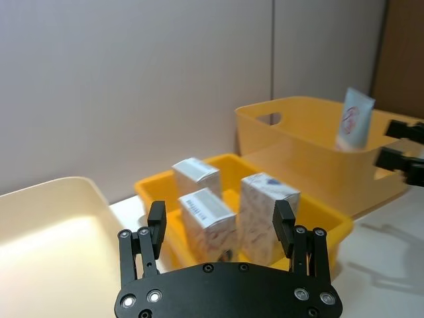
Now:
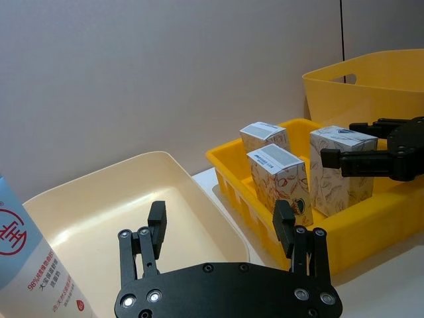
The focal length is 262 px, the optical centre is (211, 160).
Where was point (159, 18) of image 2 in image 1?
[93, 33]
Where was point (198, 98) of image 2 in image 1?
[129, 122]
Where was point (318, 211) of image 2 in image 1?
[244, 254]
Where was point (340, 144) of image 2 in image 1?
[269, 197]
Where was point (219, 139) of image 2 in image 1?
[149, 165]
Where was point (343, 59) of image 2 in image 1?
[271, 95]
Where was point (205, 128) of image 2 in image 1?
[134, 153]
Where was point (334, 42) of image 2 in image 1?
[265, 82]
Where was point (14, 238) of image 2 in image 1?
out of view
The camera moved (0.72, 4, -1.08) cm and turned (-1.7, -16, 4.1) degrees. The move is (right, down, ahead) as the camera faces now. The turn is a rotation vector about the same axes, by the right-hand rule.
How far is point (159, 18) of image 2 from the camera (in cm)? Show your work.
Match in image 1: (93, 33)
Lens distortion: small
With the camera's turn undone = (93, 33) rotated by (1.7, 16, -4.1) degrees = (164, 40)
Shift in y = 40 - 18 = 22 px
Pixels from centre = 40 - 160 = -120 px
Depth = (focal length * move down - pixels from centre * move ahead) / shift = (262 * 4 - (-120) * (-1.08)) / 22 = (1048 - 129.6) / 22 = 918.4 / 22 = 41.7 cm
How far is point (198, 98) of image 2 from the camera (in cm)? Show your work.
Match in image 1: (129, 122)
Lens distortion: small
With the camera's turn undone = (129, 122) rotated by (1.7, 16, -4.1) degrees = (202, 119)
Shift in y = 119 - 98 = 21 px
Pixels from centre = 119 - 160 = -41 px
Depth = (focal length * move down - pixels from centre * move ahead) / shift = (262 * 4 - (-41) * (-1.08)) / 21 = (1048 - 44.28) / 21 = 1003.72 / 21 = 47.8 cm
